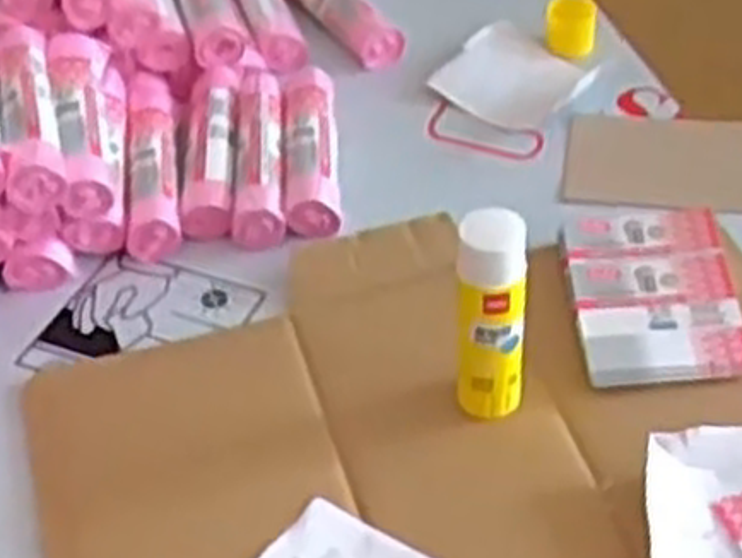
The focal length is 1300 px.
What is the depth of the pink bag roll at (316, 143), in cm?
72.6
